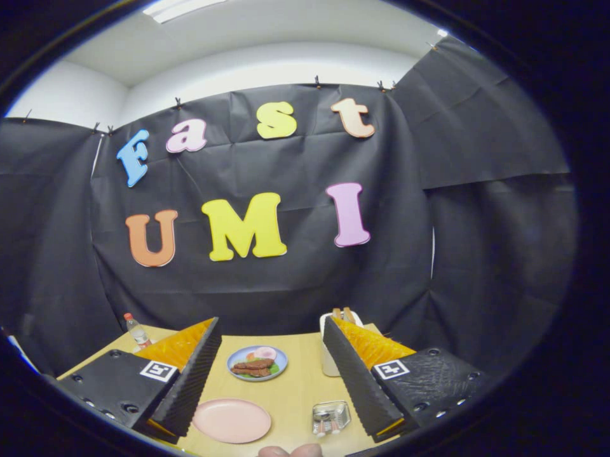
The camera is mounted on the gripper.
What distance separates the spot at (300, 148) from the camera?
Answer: approximately 87.5 centimetres
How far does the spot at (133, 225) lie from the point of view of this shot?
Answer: approximately 75.9 centimetres
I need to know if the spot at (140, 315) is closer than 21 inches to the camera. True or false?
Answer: false
